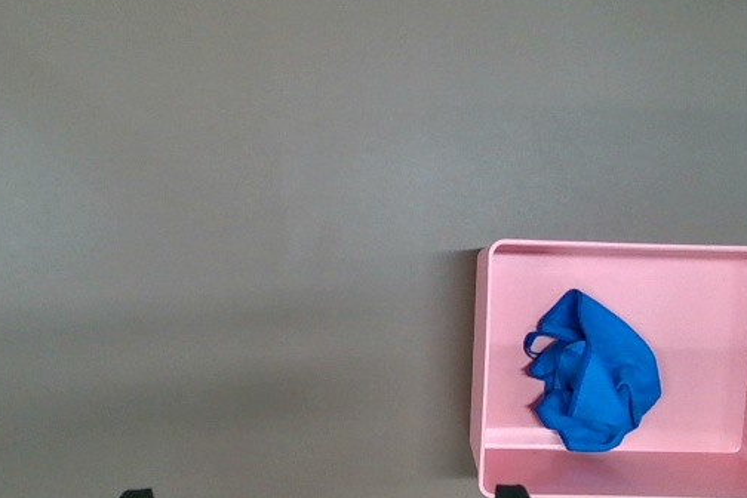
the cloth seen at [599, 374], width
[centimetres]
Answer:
14.2 cm.
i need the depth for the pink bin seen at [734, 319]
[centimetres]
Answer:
61.7 cm.
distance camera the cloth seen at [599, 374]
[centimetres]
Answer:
57.5 cm.
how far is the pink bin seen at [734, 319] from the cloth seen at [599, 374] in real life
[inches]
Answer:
7.0 in.
